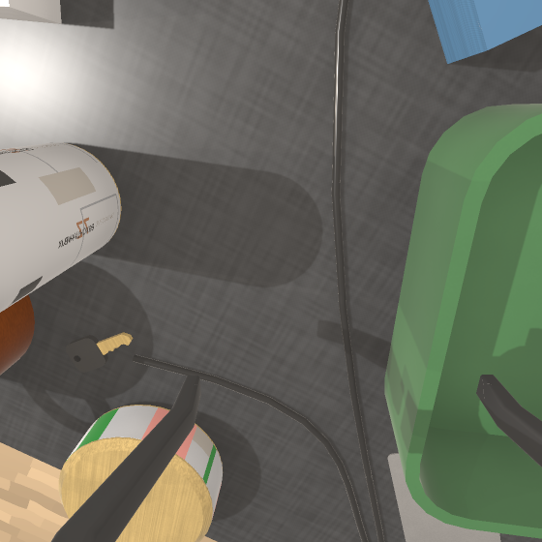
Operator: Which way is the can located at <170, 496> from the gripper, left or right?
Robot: Left.
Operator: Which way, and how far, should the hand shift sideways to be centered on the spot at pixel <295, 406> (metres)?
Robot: Left: 0.01 metres.
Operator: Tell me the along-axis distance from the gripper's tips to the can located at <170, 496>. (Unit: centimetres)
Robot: ~3 centimetres.
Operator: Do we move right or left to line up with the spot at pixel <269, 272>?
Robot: Left.
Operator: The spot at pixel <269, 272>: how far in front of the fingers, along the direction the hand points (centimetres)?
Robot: ~7 centimetres.
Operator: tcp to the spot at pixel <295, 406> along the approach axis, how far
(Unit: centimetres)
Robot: ~6 centimetres.
